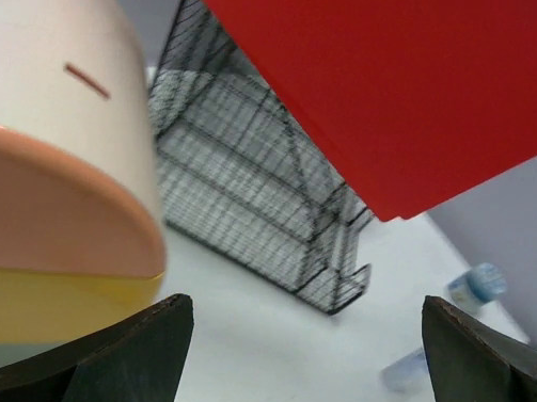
Input: Say whether the arm needs to shift left or right to align with the red folder at (426, 96).
Output: right
Input: If the end effector travels 100 millimetres straight along where it's pointed, does it stop short of the red folder at (426, 96)? Yes or no?
Output: yes
